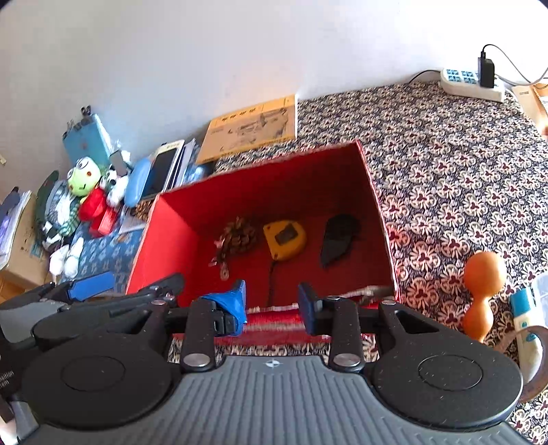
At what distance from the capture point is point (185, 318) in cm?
8.4

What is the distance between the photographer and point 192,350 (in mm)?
59

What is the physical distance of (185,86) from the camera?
58.5cm

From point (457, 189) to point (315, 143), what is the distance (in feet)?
0.925

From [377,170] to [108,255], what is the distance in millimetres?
642

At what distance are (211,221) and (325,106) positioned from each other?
0.379 m

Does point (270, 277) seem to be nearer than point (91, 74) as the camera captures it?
Yes

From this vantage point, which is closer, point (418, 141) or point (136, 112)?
point (418, 141)

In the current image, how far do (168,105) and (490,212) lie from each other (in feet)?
2.569

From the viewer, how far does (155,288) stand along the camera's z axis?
152 millimetres

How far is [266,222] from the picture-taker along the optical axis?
392 millimetres

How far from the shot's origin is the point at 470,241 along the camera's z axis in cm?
26.5

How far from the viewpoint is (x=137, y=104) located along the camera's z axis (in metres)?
0.621

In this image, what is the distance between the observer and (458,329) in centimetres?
22.2

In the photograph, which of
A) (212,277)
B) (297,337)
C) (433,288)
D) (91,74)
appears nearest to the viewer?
(297,337)

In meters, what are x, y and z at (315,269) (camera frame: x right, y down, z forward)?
(0.055, 0.062, 0.334)

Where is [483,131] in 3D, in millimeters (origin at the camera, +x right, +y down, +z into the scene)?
(407, -178, 346)
